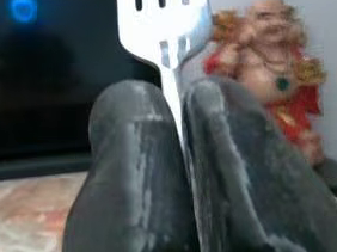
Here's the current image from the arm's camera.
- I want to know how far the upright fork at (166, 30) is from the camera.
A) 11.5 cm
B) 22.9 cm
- A
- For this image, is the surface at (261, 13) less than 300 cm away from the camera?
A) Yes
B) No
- A
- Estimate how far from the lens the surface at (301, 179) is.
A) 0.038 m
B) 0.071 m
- B
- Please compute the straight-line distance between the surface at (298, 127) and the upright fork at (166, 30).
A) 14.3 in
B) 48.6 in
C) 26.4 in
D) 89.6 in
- B
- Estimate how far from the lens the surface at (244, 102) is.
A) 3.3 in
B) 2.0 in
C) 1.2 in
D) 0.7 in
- A
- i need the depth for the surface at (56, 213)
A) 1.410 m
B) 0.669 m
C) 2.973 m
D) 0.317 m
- B
